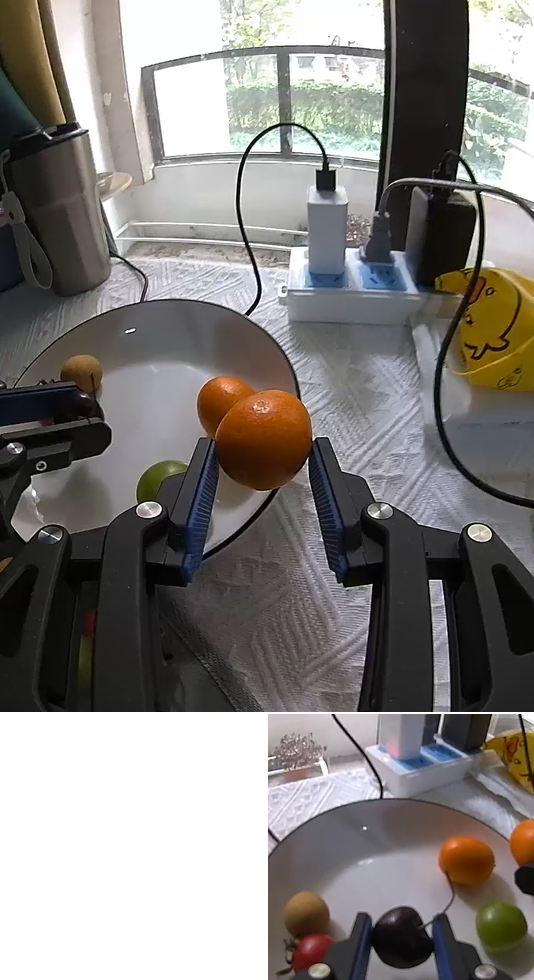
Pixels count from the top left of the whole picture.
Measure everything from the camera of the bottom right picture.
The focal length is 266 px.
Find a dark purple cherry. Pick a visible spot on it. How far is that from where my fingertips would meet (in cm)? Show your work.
Where the fingertips would meet: pixel (398, 925), depth ~ 13.1 cm
Dark purple cherry: pixel (402, 938), depth ~ 10.8 cm
Forward = object depth - fingertip depth = 10.8 - 13.1 = -2.3 cm
Right of the fingertips ~ 0.1 cm
Down from the fingertips ~ 0.0 cm
Total distance = sqrt(forward**2 + right**2 + down**2) = sqrt((-2.3)**2 + 0.1**2 + 0.0**2) = 2.3 cm
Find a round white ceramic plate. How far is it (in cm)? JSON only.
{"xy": [314, 853], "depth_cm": 16.7}
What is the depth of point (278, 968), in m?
0.11
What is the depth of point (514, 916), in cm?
13.1
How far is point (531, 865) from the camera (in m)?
0.13
